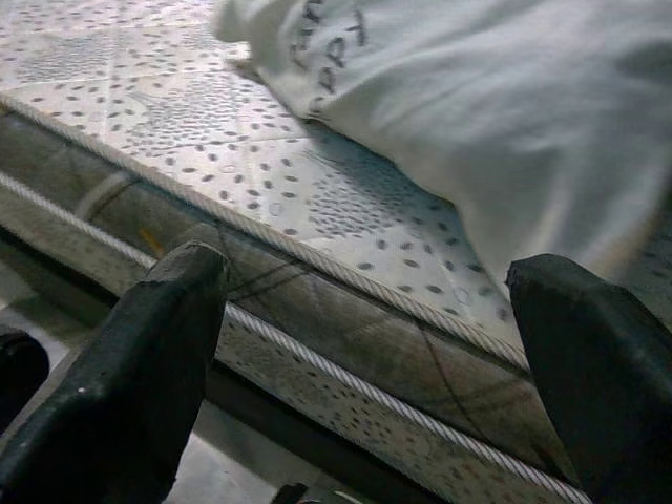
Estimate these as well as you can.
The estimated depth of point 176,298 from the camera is 2.8 inches.
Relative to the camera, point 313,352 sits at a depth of 10.9 inches.
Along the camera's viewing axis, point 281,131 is 13.1 inches out.
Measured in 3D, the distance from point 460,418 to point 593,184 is 5.7 inches.
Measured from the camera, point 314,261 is 10.0 inches away.
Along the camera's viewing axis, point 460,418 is 9.5 inches out.
